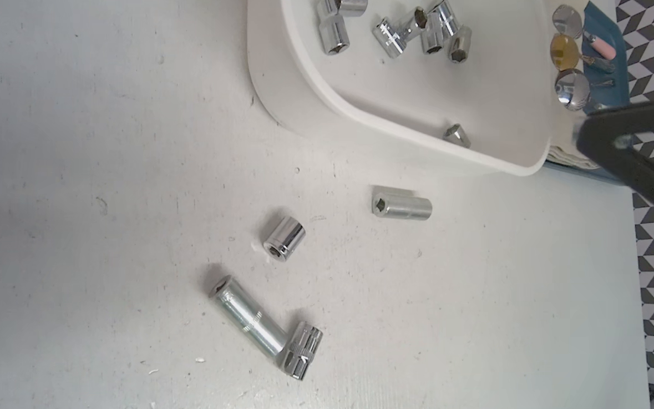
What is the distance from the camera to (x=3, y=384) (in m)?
0.140

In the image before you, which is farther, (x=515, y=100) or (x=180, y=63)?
(x=515, y=100)

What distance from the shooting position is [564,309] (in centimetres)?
45.3

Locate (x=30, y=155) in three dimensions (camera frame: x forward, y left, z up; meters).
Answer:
(0.157, 0.133, 0.021)

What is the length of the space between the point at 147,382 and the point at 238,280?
0.068 metres

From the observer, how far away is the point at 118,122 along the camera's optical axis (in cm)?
18.2

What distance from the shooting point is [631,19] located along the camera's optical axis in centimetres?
69.3

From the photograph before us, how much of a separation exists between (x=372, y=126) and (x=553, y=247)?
0.355 metres

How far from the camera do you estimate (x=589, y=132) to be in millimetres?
200

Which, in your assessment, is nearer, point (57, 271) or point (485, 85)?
point (57, 271)

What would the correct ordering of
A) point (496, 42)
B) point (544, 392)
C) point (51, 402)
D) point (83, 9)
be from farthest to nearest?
point (544, 392) → point (496, 42) → point (83, 9) → point (51, 402)

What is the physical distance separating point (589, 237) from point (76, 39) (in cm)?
58.8

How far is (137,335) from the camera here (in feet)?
0.574

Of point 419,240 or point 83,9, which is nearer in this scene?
point 83,9

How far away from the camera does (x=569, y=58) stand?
18.65 inches

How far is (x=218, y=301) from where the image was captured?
19.3 cm

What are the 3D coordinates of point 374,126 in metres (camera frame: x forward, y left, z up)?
(0.200, -0.024, 0.037)

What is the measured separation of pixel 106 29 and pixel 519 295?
1.356ft

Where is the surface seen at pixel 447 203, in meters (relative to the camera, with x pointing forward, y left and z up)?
(0.346, -0.107, 0.000)

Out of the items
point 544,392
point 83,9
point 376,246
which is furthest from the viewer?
point 544,392

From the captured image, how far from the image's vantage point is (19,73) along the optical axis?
6.24 inches

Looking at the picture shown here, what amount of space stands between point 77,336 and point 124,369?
0.088 ft

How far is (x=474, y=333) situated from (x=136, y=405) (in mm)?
286
